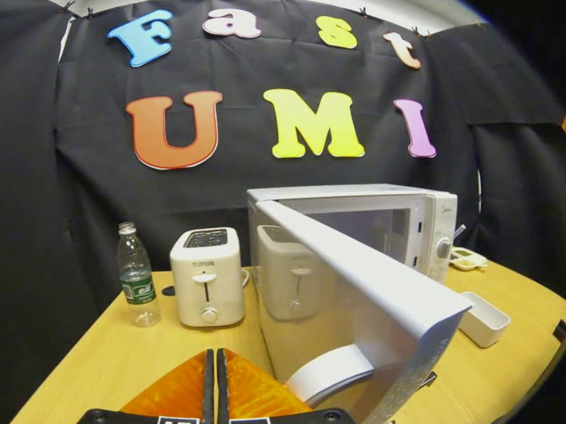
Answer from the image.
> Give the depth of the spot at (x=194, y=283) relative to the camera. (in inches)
14.8
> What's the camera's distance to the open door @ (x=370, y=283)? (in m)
0.107
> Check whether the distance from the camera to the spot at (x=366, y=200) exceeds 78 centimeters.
No
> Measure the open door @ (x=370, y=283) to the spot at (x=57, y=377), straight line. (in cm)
41.9
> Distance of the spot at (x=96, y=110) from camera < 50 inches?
Yes
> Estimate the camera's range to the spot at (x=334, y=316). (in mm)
133
